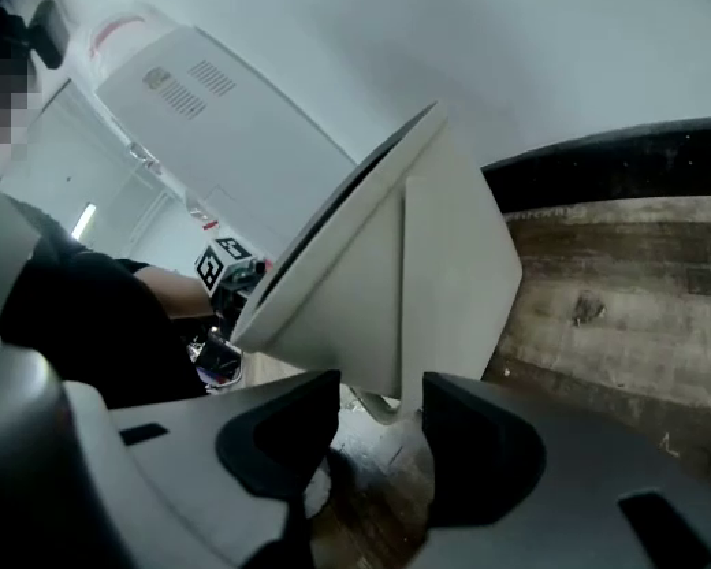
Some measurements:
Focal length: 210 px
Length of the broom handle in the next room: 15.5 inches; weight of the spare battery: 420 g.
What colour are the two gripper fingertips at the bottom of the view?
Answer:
Black
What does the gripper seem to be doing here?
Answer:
Handling or reaching for a pale bin-like container
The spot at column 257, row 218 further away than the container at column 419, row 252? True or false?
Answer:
true
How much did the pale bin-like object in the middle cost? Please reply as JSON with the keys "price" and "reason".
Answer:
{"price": null, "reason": "The photo doesn't show what it cost."}
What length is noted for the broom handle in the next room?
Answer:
The broom handle's noted length is 15.5 inches.
